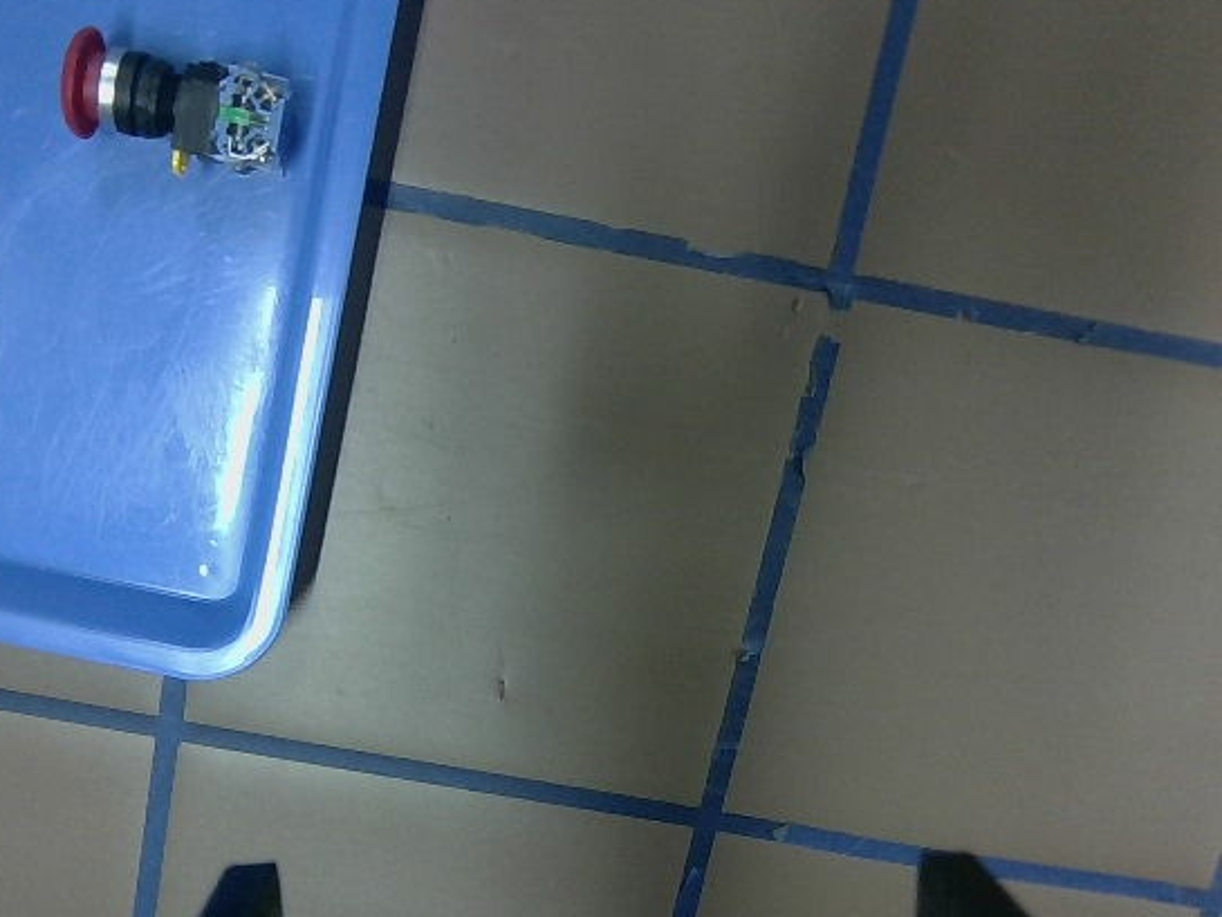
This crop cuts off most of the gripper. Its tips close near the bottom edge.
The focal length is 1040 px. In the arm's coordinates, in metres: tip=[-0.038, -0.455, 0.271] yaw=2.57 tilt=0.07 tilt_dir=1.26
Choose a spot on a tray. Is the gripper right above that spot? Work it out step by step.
Tray: at (93, 498)
Spot straight below the gripper: (532, 526)
Offset right in the picture ≈ -0.181 m
Offset up in the picture ≈ 0.017 m
Picture right, in the arm's axes = (cos(yaw), sin(yaw)) = (cos(2.57), sin(2.57)) = (-0.841, 0.541)
Picture up, in the arm's axes = (-sin(yaw), cos(yaw)) = (-0.541, -0.841)
Move = offset right × picture right + offset up × picture up = -0.181 × (-0.841, 0.541) + 0.017 × (-0.541, -0.841) = (0.143, -0.112) m
New position = tip + move = (-0.038, -0.455) + (0.143, -0.112) = (0.105, -0.567) m
Distance to move = √(0.143² + (-0.112)²) = 0.182 m
Lined up (within 0.02 m)? 0.182 ≥ 0.02, so no
